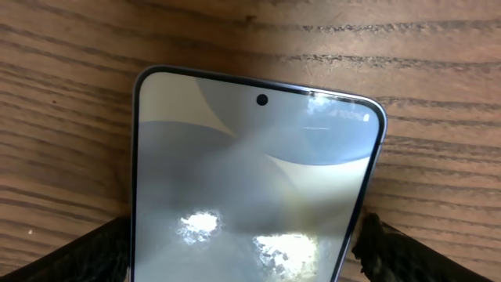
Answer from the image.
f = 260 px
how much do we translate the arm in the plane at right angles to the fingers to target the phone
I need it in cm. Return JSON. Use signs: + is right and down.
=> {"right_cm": 0.1, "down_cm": -2.7}
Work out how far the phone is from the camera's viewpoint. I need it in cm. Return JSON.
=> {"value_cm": 8.1}
